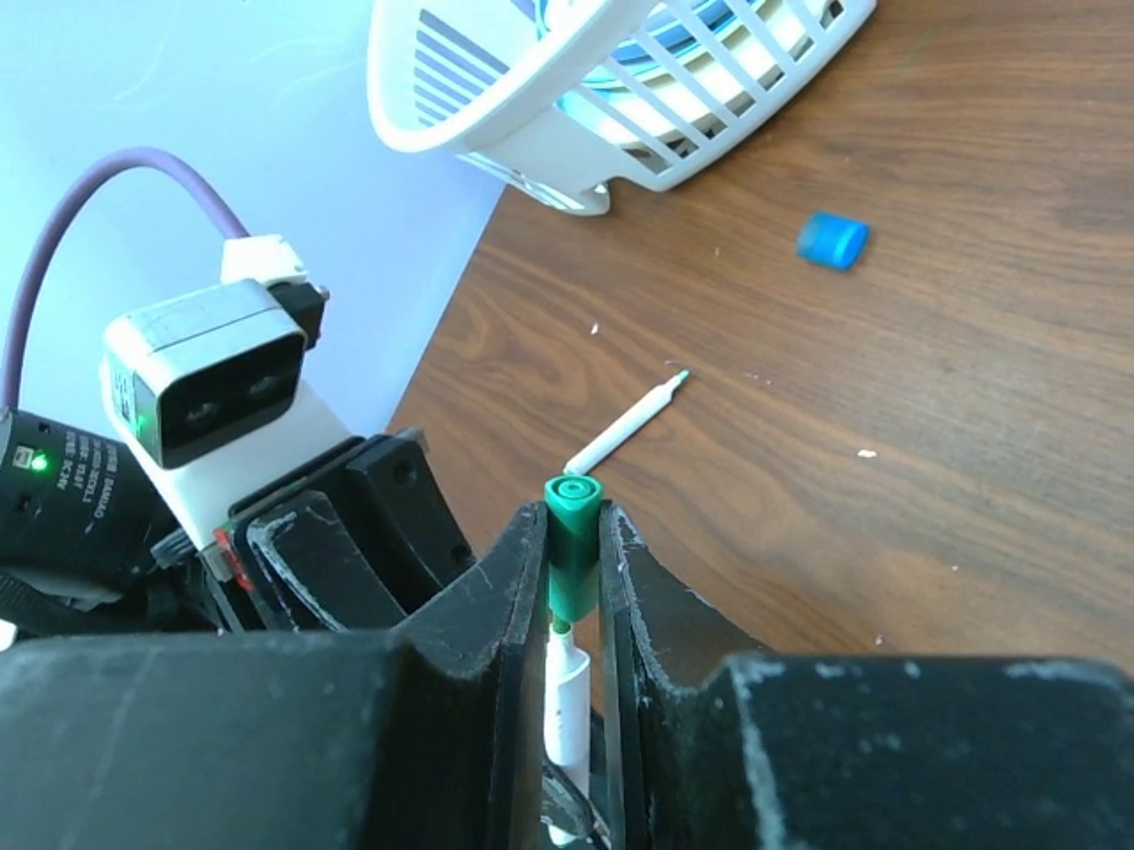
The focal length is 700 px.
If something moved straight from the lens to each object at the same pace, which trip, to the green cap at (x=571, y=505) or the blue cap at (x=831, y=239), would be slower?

the blue cap

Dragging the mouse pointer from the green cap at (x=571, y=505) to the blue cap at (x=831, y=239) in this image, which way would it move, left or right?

right

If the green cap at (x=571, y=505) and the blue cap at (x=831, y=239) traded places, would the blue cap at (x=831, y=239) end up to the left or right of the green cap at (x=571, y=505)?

left

